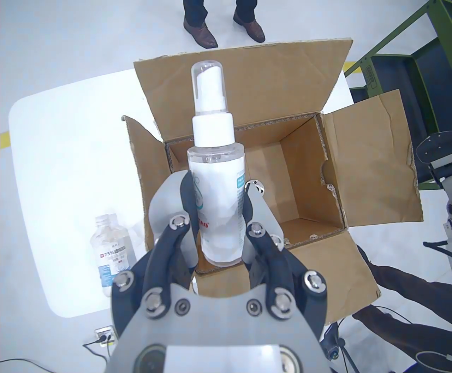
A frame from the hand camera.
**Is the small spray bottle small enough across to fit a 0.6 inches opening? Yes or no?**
no

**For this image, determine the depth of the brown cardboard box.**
approx. 12.9 inches

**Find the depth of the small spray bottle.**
approx. 4.0 inches

